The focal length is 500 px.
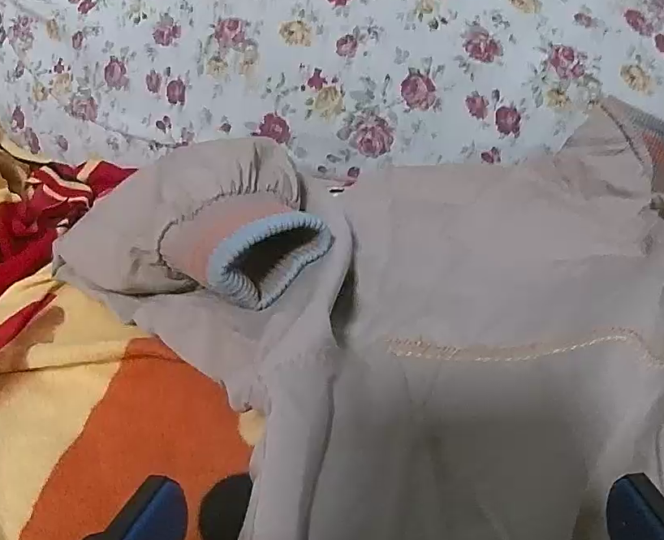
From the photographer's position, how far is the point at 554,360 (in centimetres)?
18.8

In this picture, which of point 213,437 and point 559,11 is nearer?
point 213,437

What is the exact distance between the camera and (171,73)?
0.38 meters

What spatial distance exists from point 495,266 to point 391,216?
6.7cm

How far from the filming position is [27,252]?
331 mm

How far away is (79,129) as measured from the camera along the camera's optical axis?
406mm

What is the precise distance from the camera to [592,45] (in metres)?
0.31

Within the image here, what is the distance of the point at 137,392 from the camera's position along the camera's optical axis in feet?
0.69

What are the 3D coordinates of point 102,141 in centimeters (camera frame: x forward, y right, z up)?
(40.5, -20.6, 11.8)

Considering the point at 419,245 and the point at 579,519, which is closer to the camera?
the point at 579,519

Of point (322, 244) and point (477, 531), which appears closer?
point (477, 531)

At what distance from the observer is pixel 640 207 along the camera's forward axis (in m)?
0.29

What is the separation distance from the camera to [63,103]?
1.325ft

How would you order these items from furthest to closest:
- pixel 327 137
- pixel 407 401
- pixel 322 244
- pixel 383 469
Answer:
1. pixel 327 137
2. pixel 322 244
3. pixel 407 401
4. pixel 383 469

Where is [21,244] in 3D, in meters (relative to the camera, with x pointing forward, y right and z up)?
(0.334, -0.241, 0.027)

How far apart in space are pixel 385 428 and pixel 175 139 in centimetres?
31.4

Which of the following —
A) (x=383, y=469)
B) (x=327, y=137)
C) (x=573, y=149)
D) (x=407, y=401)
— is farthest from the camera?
(x=327, y=137)

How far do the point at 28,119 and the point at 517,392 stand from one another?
48.6 centimetres

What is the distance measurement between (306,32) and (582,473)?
1.133 ft

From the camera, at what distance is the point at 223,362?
0.651ft

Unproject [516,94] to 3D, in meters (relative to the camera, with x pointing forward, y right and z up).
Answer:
(0.327, 0.127, 0.129)

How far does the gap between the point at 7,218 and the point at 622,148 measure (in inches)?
17.79

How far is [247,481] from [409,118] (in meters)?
0.27
